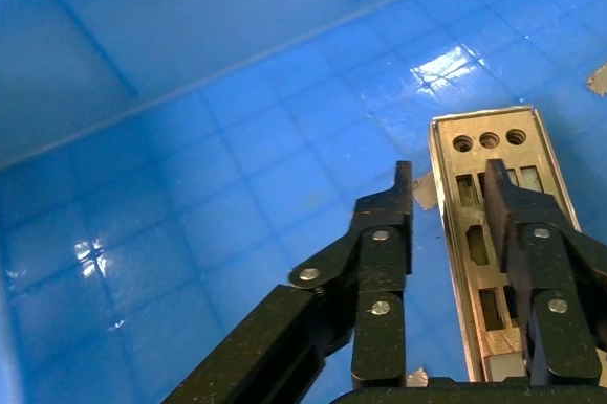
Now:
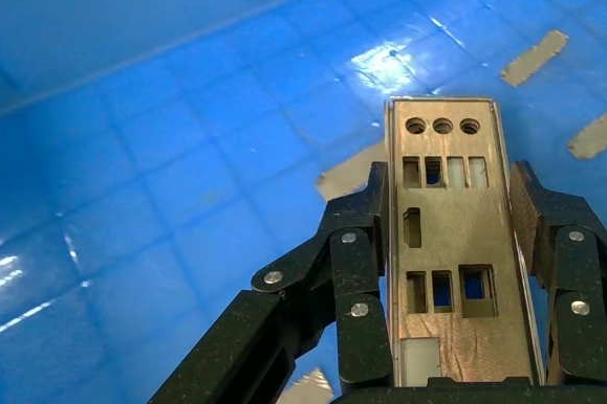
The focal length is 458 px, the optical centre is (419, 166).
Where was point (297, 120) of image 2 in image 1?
[388, 127]
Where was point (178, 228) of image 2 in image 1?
[283, 228]
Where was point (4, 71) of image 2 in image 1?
[127, 79]
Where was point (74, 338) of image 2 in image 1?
[196, 328]
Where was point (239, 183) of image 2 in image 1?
[337, 187]
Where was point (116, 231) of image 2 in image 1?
[227, 230]
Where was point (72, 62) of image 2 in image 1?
[182, 70]
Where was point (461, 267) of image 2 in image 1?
hidden
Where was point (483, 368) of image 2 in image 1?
hidden
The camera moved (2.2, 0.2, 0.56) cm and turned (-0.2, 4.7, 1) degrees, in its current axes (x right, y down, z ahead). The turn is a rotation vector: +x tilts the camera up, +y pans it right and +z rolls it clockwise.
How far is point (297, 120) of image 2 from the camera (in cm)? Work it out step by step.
Same point in image 1: (388, 127)
Lens distortion: small
Corrected for the turn = (388, 127) rotated by (0.2, -4.7, -1) degrees = (349, 126)
Shift in x = 349 - 297 = 52 px
Pixels from centre = 349 - 419 = -70 px
Depth = (focal length * move right - pixels from centre * move ahead) / shift = (458 * 2.2 - (-70) * 0.56) / 52 = (1007.6 - (-39.2)) / 52 = 1046.8 / 52 = 20.1 cm
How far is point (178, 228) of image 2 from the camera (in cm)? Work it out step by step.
Same point in image 1: (283, 228)
Lens distortion: small
Corrected for the turn = (283, 228) rotated by (0.2, -4.7, -1) degrees = (242, 231)
Shift in x = 242 - 178 = 64 px
Pixels from centre = 242 - 419 = -177 px
Depth = (focal length * move right - pixels from centre * move ahead) / shift = (458 * 2.2 - (-177) * 0.56) / 64 = (1007.6 - (-99.12)) / 64 = 1106.72 / 64 = 17.3 cm
